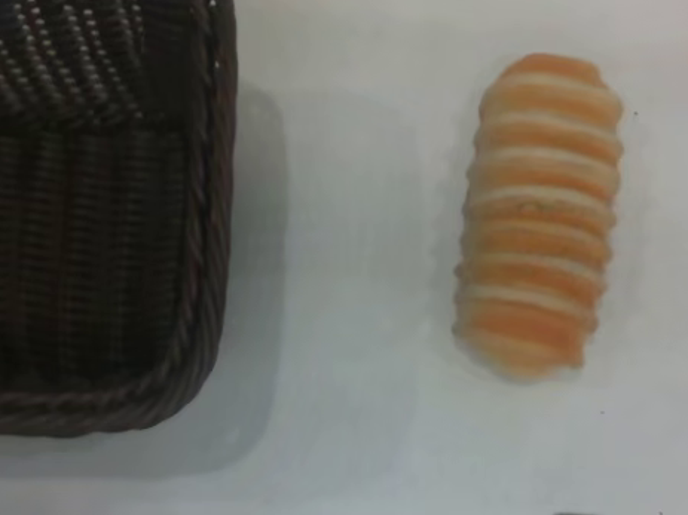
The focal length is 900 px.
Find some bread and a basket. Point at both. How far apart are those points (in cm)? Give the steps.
Bread: pixel (543, 174), depth ≈ 37.6 cm
Basket: pixel (43, 134), depth ≈ 44.2 cm
Gap in the image plane ≈ 22.9 cm
Depth gap = 44.2 - 37.6 = 6.6 cm
Total distance = √(gap in the image plane² + depth gap²) = √(22.9² + 6.6²) = 23.8 cm
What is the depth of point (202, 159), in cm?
33.2
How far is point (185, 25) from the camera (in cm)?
37.1
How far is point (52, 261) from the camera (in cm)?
42.4
